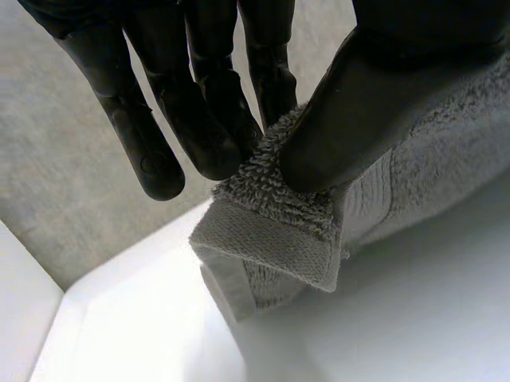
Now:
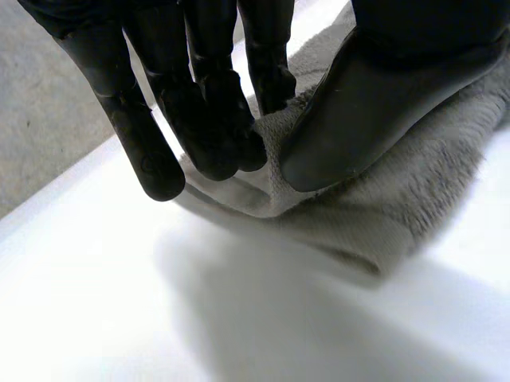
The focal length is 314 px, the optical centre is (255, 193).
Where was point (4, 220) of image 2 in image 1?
[157, 235]
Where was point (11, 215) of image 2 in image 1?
[162, 232]
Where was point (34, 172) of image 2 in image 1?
[182, 200]
